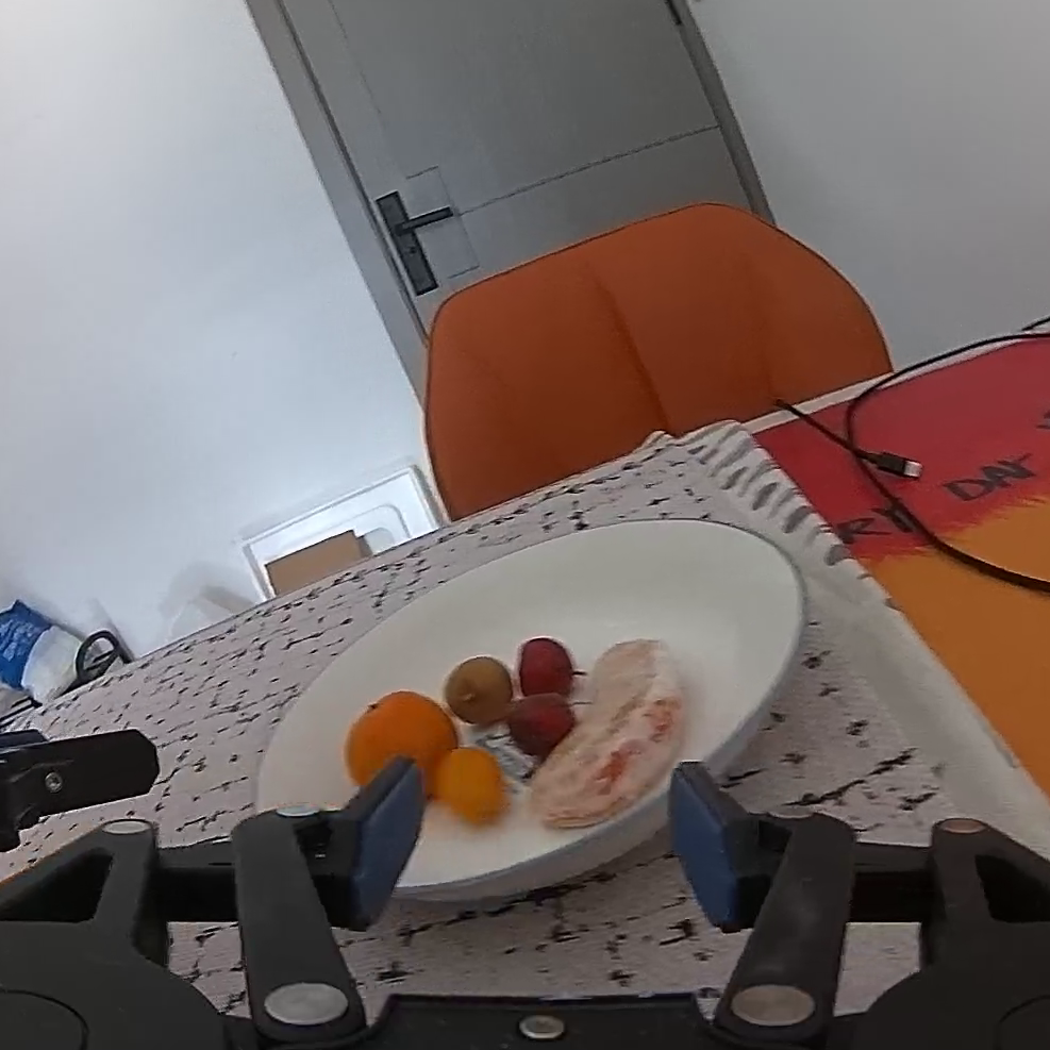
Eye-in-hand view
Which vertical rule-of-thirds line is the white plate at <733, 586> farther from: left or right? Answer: left
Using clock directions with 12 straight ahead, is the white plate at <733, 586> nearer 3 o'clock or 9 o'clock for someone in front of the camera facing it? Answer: 9 o'clock
